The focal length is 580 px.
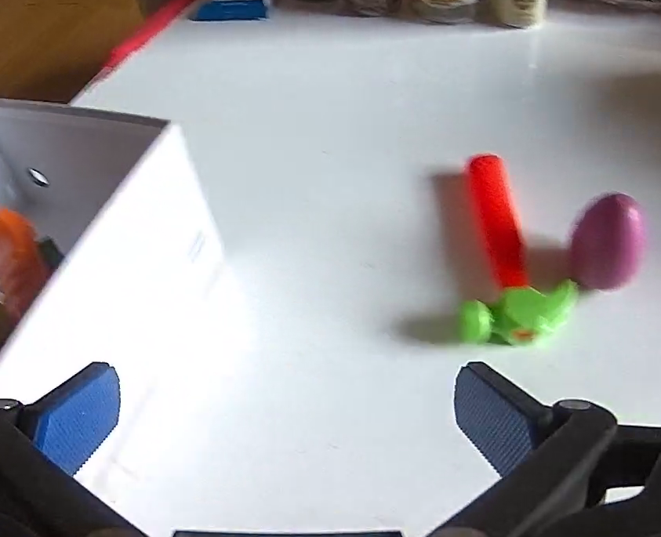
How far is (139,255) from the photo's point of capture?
29.9 cm

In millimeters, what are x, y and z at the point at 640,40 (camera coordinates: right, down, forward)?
(320, -226, 504)

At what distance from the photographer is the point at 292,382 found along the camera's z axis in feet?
1.10

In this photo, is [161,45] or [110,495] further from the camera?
[161,45]

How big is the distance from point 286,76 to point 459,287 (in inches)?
10.76

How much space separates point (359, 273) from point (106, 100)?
1.095 ft

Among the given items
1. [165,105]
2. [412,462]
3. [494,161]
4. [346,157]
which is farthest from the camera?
[165,105]

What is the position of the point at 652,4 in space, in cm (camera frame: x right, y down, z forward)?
(34.8, -27.3, 50.8)

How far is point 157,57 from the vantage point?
57.1cm

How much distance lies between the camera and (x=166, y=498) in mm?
298

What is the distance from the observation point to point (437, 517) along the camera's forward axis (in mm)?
280

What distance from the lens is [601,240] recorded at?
310 mm

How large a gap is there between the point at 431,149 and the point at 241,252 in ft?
0.54

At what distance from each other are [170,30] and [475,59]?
0.34 metres

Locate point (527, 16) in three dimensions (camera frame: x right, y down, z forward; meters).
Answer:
(0.198, -0.244, 0.516)

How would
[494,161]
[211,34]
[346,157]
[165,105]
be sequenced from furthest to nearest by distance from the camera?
[211,34], [165,105], [346,157], [494,161]

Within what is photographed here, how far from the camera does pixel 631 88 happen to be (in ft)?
1.51

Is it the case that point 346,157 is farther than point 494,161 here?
Yes

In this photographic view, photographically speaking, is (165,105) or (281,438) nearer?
(281,438)

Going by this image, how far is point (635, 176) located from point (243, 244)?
29.8cm

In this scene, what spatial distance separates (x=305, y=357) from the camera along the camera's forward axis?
345 mm

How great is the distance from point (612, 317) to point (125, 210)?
0.29 m

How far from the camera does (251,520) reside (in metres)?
0.29
